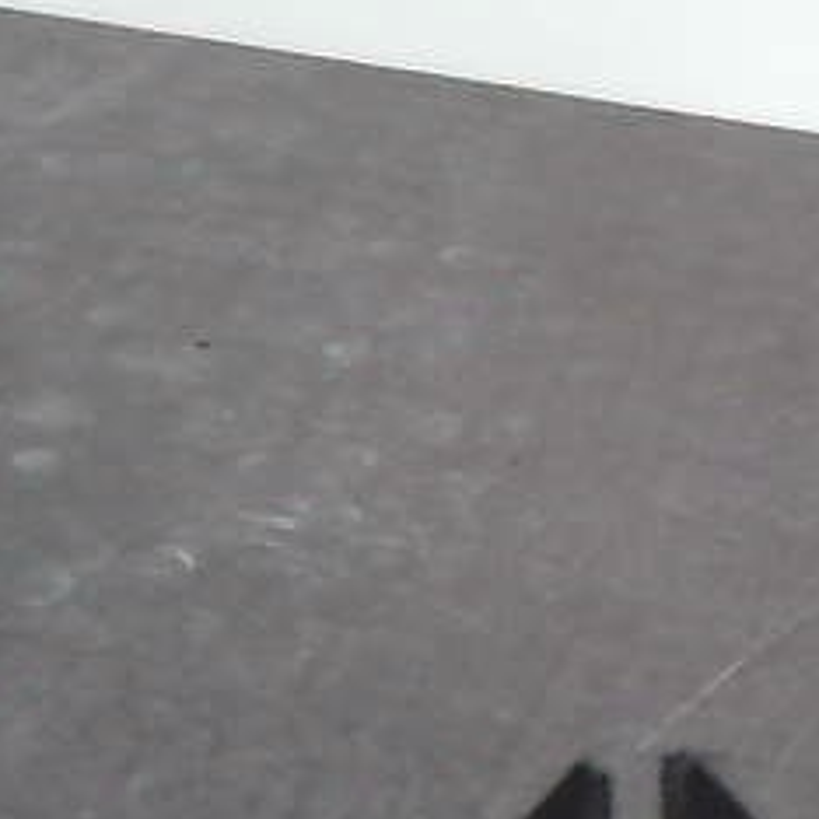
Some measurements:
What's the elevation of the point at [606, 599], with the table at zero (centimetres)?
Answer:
0.0
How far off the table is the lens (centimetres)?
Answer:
22.3
